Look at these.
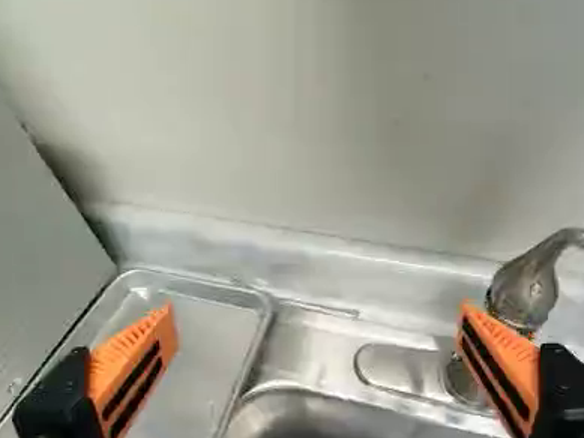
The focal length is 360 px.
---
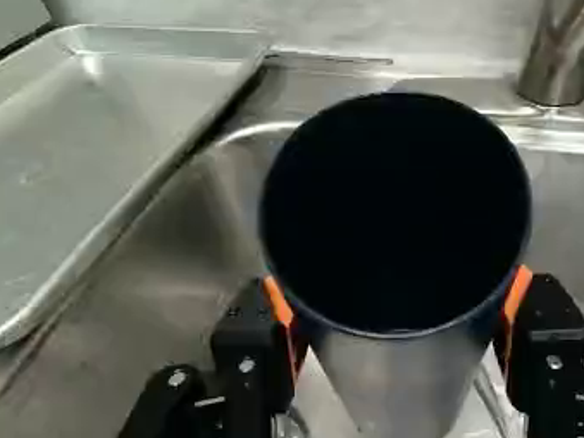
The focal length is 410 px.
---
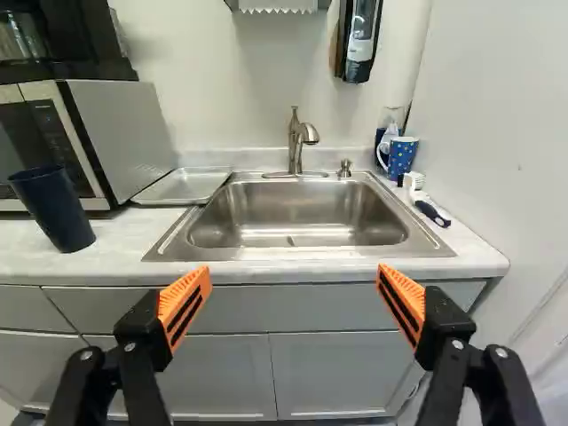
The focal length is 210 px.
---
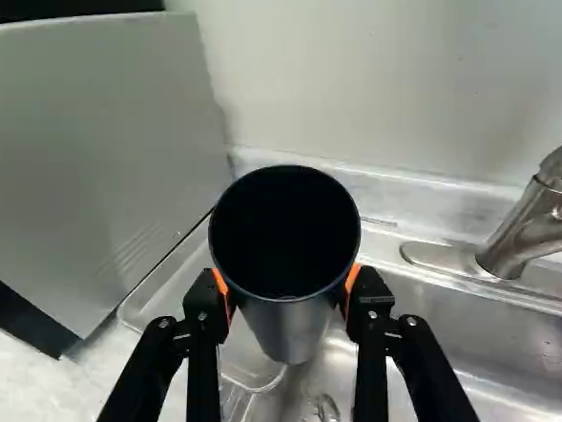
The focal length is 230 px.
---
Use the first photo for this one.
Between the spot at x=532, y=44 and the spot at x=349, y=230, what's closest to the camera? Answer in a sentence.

The spot at x=532, y=44 is in front.

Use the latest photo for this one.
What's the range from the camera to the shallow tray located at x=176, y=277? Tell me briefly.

Around 35.7 centimetres.

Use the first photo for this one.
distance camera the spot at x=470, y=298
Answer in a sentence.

The spot at x=470, y=298 sits about 39.6 centimetres away.

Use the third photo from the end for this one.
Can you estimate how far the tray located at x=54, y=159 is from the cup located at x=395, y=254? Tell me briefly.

Roughly 26.2 centimetres.

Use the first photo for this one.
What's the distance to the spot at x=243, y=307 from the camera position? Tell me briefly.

46.7 centimetres from the camera.

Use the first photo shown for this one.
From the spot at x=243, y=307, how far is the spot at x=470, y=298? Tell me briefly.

Roughly 27.9 centimetres.

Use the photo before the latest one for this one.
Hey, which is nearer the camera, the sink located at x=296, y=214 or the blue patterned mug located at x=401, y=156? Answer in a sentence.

The blue patterned mug is nearer the lens.

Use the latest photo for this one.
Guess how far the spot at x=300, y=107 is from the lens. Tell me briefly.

Somewhere near 40.1 centimetres.

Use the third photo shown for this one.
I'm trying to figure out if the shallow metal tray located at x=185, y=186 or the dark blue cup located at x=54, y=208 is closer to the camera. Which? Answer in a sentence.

The dark blue cup is in front.

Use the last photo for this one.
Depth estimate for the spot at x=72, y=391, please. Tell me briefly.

Looks like 23.9 centimetres.

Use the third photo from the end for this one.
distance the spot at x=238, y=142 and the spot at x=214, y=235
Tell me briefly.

About 7.0 centimetres.

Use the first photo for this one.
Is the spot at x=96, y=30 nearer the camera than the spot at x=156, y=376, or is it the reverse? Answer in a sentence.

That's the spot at x=156, y=376.

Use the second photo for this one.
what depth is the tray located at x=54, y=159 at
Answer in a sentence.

The camera is 33.4 centimetres from the tray located at x=54, y=159.

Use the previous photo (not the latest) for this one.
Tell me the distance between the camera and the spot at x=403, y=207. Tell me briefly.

About 55.6 centimetres from the camera.

